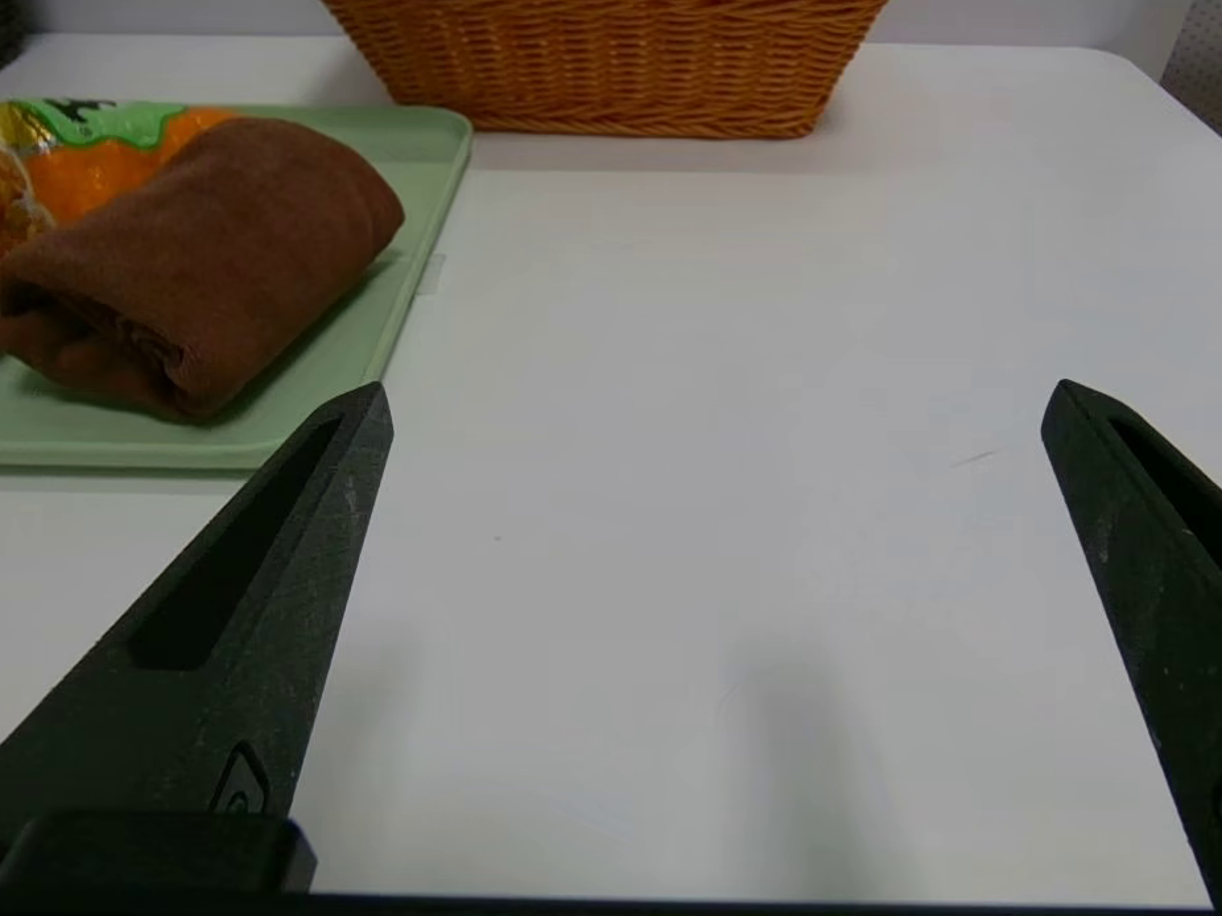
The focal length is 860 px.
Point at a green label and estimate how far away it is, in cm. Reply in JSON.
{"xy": [85, 122], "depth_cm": 32.6}
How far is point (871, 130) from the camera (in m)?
0.466
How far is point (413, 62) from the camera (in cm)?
42.7
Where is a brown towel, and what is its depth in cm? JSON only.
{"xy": [155, 300], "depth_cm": 24.2}
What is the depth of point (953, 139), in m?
0.458
